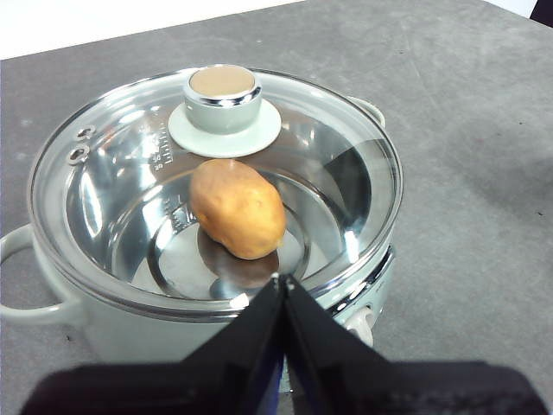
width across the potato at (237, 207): 8.8 centimeters
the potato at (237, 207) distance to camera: 28.6 centimeters
